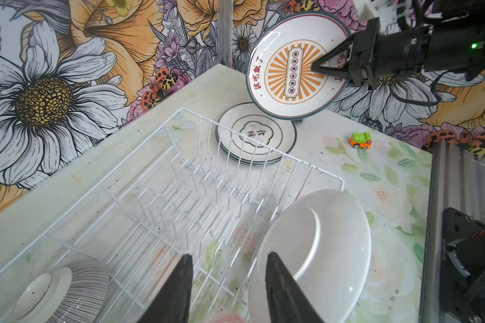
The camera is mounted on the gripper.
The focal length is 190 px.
How far ahead along the tool axis is the dish rack at 179,201 from the TCP (mm)? Return JSON.
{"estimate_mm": 254}
What is the current distance between the fingertips and the white plate at 274,132 (mm)? Return JSON.
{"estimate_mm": 418}
From this vantage point, how far off is the bowl at 59,301 (mm)? Return JSON.
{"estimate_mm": 231}
To get the tool pointing straight at the bowl at 59,301, which way do I go and by how much (mm)? Return JSON. Positive means right and down.
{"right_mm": -210, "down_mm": 165}
Is the dish rack at 179,201 positioned to the left or right of the gripper in this frame? Return JSON.
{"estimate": "left"}
